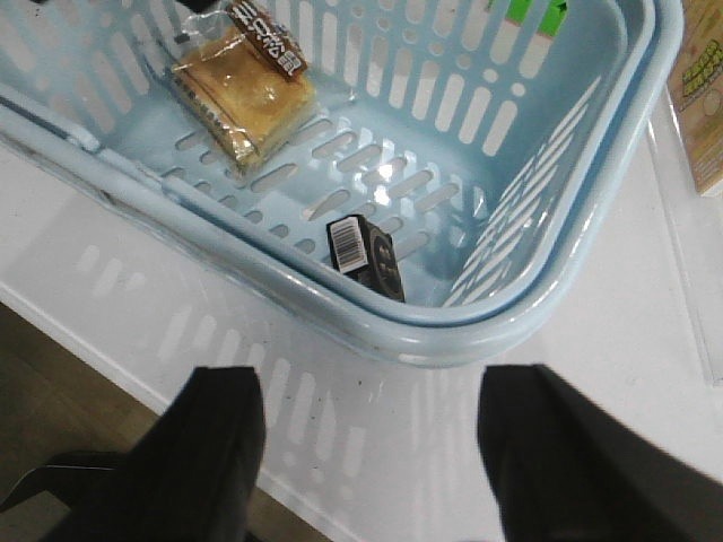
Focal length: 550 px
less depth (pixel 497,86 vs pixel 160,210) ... Pixel 160,210
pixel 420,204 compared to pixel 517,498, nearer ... Pixel 517,498
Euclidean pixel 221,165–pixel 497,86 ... 19.9 cm
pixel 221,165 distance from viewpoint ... 40.7 cm
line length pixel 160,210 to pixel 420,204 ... 24.1 cm
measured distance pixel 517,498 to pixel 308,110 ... 35.5 cm
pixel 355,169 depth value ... 41.2 cm
